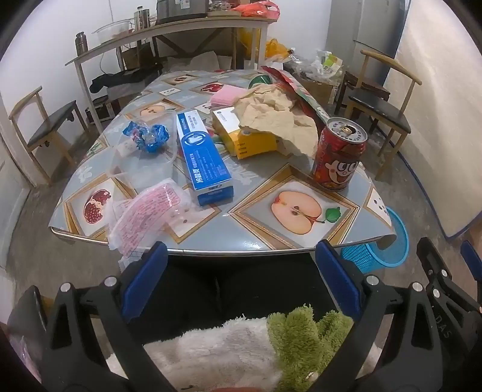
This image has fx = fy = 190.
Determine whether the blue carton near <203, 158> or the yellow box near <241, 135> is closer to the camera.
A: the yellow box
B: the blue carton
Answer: B
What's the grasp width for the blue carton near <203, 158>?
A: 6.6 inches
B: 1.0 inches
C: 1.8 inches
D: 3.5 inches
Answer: C
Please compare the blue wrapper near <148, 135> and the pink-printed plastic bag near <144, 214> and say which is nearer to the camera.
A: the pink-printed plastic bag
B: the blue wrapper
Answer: A
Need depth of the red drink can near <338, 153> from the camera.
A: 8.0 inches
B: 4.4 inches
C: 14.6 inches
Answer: A
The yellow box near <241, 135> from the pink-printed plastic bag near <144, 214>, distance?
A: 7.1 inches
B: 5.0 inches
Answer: A
